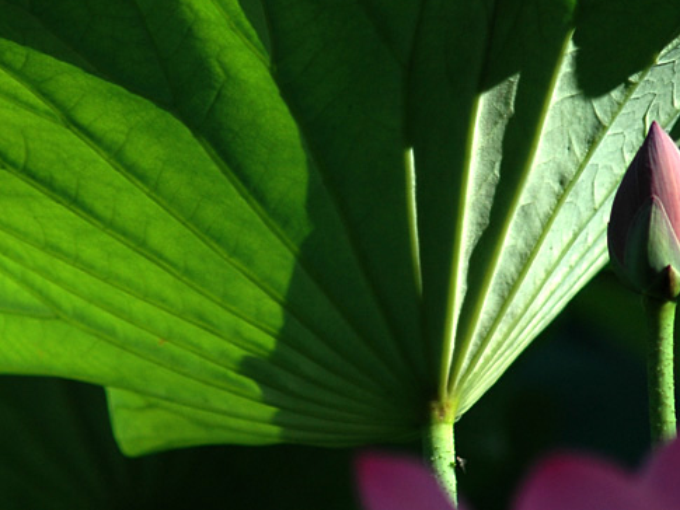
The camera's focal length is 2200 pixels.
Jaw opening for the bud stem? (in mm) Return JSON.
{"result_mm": 9}
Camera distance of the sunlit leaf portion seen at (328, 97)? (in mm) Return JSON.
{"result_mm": 883}
